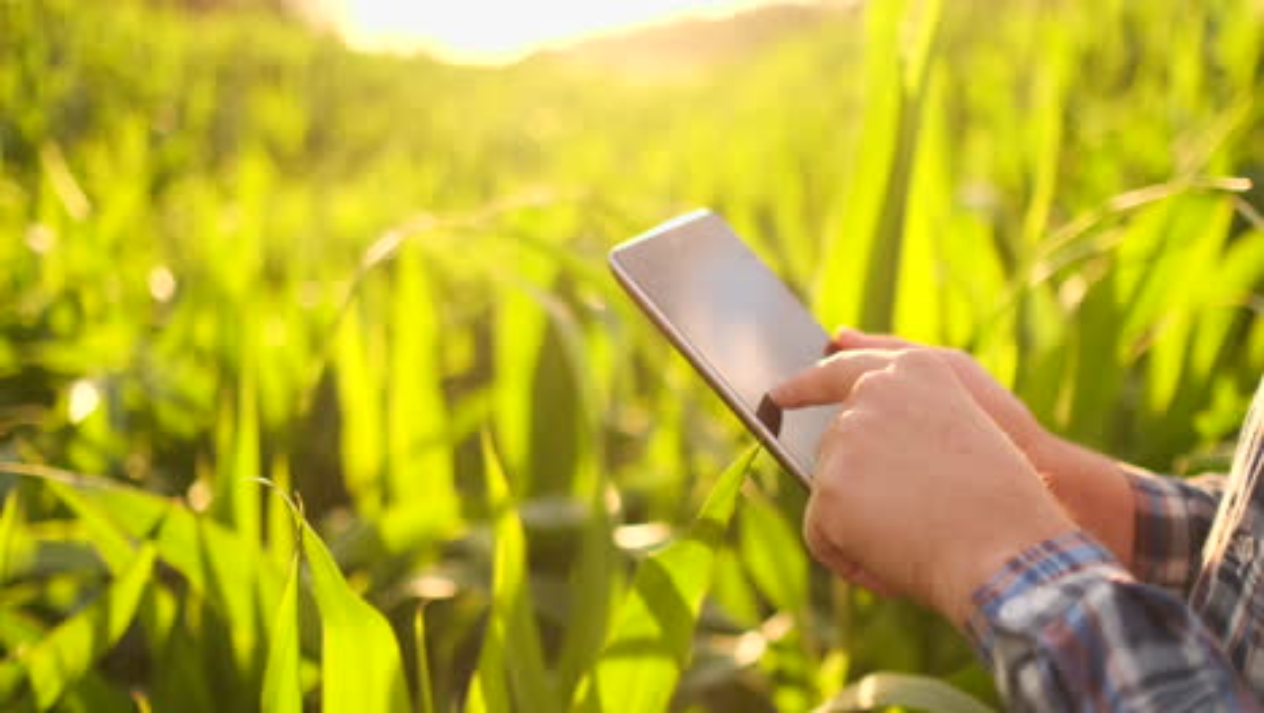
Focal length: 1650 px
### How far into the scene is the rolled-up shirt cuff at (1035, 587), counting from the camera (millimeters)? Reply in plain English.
The z-distance from the camera to the rolled-up shirt cuff at (1035, 587) is 823 mm.

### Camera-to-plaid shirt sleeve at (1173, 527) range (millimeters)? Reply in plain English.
The distance between the lens and the plaid shirt sleeve at (1173, 527) is 1003 mm.

